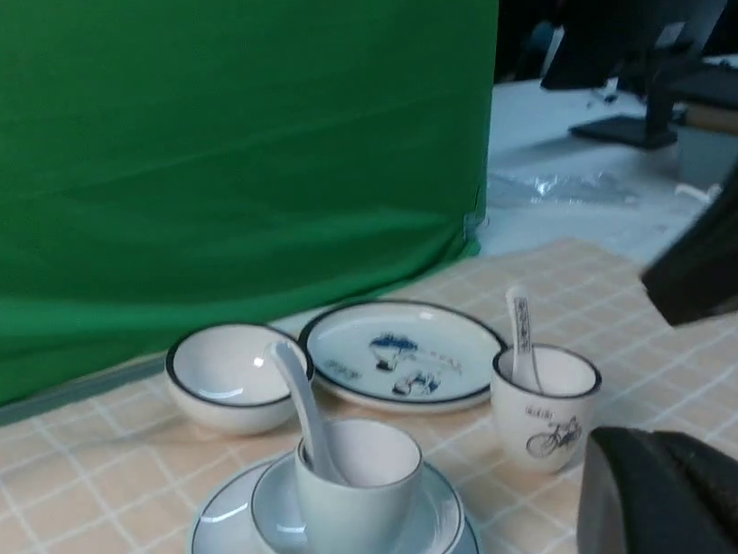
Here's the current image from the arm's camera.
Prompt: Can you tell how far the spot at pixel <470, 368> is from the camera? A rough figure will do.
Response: Depth: 0.73 m.

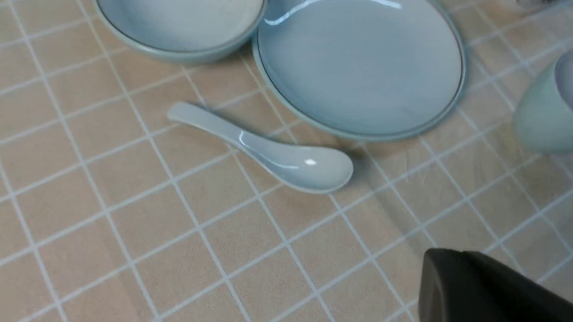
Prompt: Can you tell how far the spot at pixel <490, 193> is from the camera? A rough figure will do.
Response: Depth: 0.36 m.

